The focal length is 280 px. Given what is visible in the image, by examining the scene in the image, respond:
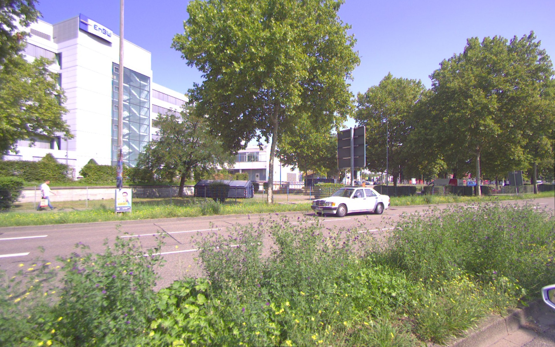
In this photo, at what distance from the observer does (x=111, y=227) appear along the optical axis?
9.16m

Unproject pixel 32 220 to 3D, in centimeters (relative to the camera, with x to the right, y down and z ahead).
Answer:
(-826, 145, 951)

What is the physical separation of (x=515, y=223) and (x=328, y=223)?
591cm

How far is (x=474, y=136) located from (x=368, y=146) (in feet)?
35.3

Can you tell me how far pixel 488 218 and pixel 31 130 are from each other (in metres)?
42.5

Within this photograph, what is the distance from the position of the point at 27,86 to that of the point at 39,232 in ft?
79.8

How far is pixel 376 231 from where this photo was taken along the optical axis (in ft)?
27.2

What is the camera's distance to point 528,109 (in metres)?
26.6

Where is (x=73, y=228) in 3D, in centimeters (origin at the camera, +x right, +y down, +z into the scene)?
(-653, 162, 903)

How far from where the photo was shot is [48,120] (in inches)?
1080

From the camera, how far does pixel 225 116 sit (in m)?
15.6

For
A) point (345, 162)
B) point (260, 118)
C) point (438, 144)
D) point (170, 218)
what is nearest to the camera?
point (170, 218)

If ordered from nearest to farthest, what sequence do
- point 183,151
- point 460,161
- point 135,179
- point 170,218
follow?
point 170,218
point 183,151
point 135,179
point 460,161

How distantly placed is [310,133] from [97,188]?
26021mm

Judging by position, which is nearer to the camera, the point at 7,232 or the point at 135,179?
the point at 7,232

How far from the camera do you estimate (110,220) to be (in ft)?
34.4

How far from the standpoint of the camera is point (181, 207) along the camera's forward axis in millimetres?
12734

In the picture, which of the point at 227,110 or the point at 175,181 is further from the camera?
the point at 175,181

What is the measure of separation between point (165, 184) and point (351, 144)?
77.6 ft

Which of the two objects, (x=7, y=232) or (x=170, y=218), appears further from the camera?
(x=170, y=218)

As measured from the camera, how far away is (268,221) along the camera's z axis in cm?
1059

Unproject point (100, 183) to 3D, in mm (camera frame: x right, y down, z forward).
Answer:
(-17052, 688, 27051)

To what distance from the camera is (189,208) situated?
40.4 feet
